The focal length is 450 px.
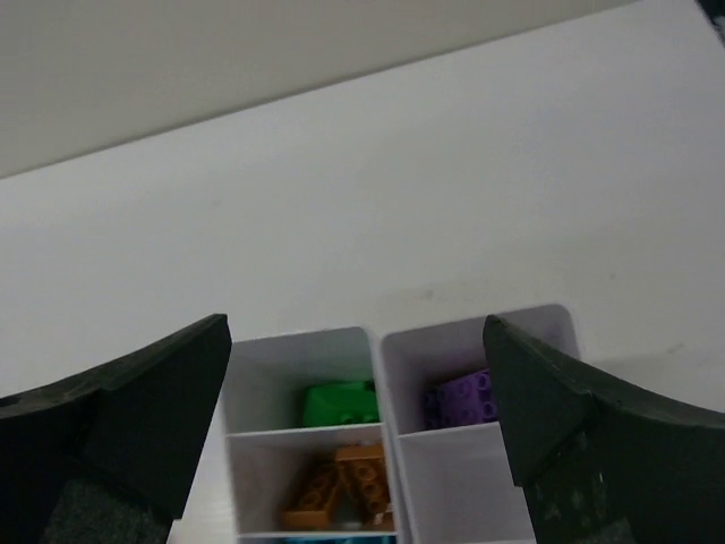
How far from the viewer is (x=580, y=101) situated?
419 mm

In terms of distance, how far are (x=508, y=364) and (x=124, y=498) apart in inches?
3.80

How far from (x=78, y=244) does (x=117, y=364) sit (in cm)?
55.0

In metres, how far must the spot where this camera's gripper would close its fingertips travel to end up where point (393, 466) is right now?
0.11

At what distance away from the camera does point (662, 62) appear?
0.41 metres

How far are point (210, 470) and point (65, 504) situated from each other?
0.33 metres

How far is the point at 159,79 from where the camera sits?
537 mm

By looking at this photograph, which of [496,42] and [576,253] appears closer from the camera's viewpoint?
[576,253]

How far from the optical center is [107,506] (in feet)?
0.27

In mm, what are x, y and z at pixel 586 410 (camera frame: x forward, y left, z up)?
(78, -38, -25)

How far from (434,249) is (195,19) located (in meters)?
0.35

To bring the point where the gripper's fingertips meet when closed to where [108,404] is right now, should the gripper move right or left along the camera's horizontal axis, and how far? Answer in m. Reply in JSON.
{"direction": "left", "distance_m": 0.044}

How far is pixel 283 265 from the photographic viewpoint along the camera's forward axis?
437 mm

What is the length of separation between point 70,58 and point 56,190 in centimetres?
20.2

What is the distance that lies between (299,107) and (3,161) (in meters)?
0.48

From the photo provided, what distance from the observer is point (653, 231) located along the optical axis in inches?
13.49

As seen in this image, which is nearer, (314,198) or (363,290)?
(363,290)

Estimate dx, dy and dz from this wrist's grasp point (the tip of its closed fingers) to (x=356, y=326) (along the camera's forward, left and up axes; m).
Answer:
(0.085, 0.003, -0.011)

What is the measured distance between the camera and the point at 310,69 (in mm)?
532

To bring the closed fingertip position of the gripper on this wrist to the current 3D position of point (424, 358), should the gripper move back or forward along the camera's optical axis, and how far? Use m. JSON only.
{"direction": "forward", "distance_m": 0.109}

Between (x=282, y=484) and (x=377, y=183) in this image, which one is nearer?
(x=282, y=484)

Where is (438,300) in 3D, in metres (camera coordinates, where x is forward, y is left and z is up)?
(0.371, -0.055, -0.027)

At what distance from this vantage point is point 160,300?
46.5 centimetres

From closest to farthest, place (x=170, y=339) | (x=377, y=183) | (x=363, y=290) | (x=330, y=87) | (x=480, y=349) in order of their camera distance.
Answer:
(x=170, y=339)
(x=480, y=349)
(x=363, y=290)
(x=377, y=183)
(x=330, y=87)

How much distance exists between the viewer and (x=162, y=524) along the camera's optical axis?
0.10 meters

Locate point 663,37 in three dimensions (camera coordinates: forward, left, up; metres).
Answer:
(0.424, -0.280, 0.222)

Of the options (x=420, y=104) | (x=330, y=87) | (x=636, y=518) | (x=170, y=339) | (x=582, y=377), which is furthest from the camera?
(x=330, y=87)
